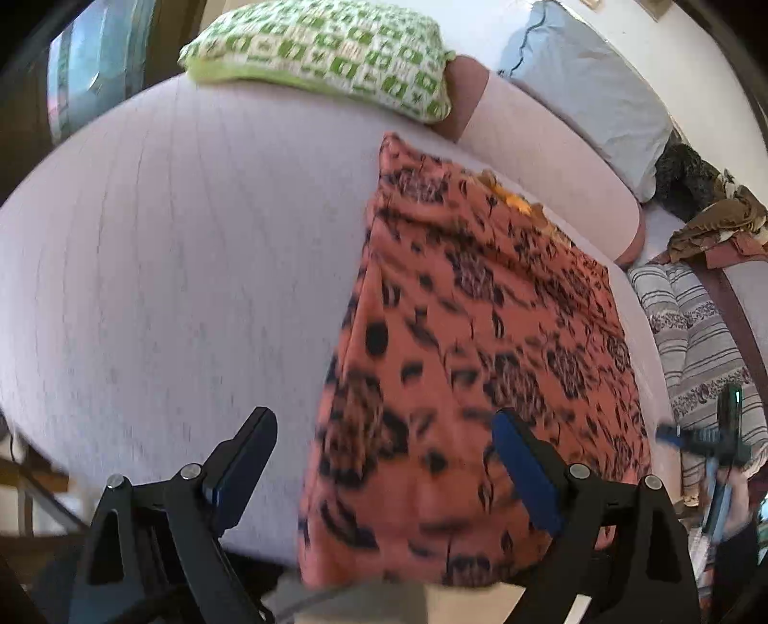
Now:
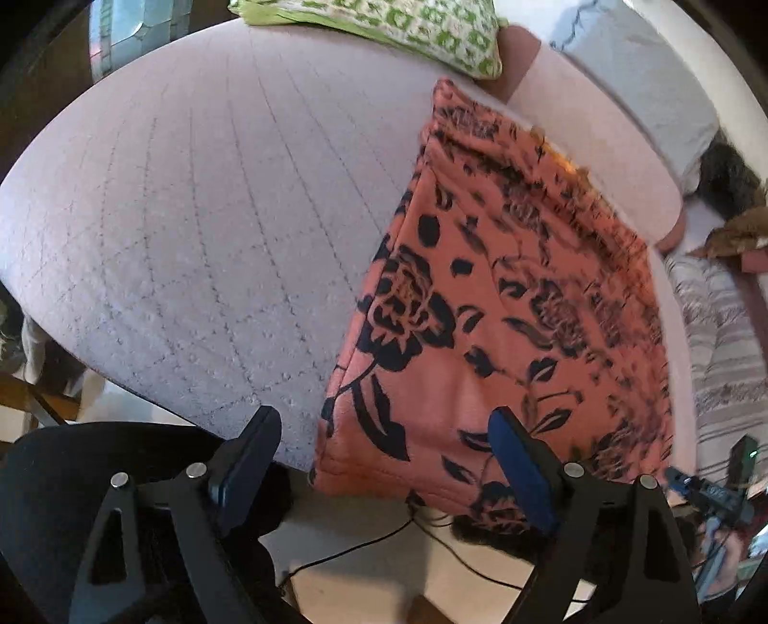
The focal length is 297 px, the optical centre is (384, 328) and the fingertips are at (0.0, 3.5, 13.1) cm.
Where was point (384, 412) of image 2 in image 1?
[352, 521]
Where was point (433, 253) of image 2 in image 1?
[382, 364]
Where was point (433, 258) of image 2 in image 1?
[382, 370]
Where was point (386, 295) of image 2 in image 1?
[340, 421]
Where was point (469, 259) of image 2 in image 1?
[419, 358]
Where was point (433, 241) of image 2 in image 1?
[381, 351]
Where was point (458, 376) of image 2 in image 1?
[414, 480]
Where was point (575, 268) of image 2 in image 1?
[532, 326]
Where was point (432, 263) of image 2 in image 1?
[381, 376]
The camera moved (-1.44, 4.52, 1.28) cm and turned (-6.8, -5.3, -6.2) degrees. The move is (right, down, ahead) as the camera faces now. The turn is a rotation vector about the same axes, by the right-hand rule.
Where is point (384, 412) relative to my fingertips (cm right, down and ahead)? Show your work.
Match in image 1: (352, 521)
Lens distortion: too large to triangulate
Estimated depth ≈ 12.8 cm
Right of the camera = (x - centre x) · depth / focal length = (384 - 384) · 12.8 / 297 = 0.0 cm
Down from the camera = (y - centre y) · depth / focal length = (412 - 328) · 12.8 / 297 = 3.6 cm
Offset = (right, down, depth) - fingertips = (0.0, 3.6, 12.8) - (0.0, 3.5, 13.1) = (0.0, 0.1, -0.3) cm
Between the fingers? yes
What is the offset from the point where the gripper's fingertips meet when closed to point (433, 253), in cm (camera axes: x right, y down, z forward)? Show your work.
Match in image 1: (382, 364)
Lens distortion: small
Without the rotation = (382, 364) rotated by (6.8, 5.3, 6.2) degrees = (407, 330)
Parallax in y = 330 - 253 = 77 px
Pixels from centre = 330 - 328 = 2 px
Depth = (focal length · move down - pixels from centre · move ahead) / parallax = (297 · 4.52 - 2 · 1.28) / 77 = (1342.44 - 2.56) / 77 = 1339.88 / 77 = 17.4 cm
Right of the camera ≈ 3.0 cm
Down from the camera ≈ -4.6 cm
Offset = (right, down, depth) - fingertips = (3.0, -4.6, 17.4) - (0.0, 3.5, 13.1) = (3.0, -8.1, 4.3) cm
Between the fingers? no
